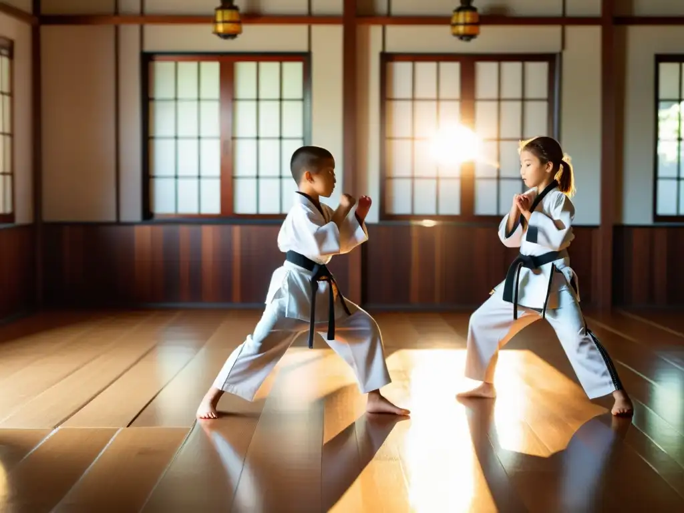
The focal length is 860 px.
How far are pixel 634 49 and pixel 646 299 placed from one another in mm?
1976

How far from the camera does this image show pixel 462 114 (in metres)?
6.75

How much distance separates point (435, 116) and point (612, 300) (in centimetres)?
204

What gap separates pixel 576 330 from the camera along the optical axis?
131 inches

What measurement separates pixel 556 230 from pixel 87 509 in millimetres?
2001

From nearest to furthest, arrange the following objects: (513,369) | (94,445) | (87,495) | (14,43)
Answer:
1. (87,495)
2. (94,445)
3. (513,369)
4. (14,43)

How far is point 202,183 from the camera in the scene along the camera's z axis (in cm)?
680

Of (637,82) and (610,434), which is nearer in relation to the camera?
(610,434)

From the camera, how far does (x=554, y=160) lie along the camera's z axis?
3422mm

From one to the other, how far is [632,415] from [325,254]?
1383mm

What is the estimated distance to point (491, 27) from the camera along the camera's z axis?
6.68 meters

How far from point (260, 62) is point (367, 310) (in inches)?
82.9

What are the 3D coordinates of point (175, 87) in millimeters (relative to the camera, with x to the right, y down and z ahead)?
(-1308, -1324, 6727)

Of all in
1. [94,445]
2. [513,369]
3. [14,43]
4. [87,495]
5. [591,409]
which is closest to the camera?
[87,495]

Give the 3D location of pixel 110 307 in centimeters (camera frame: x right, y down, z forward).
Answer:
(-179, 40, 664)

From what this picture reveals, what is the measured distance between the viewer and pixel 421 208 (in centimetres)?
683

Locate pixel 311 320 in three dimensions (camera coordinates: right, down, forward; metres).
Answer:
(-0.11, 0.24, 3.20)

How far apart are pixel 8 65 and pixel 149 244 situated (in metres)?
1.65

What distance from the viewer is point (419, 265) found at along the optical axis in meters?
6.74

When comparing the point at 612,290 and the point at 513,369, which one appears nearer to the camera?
the point at 513,369

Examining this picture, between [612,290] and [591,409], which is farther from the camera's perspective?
[612,290]

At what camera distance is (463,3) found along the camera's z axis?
6.42 metres

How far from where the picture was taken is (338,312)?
328cm
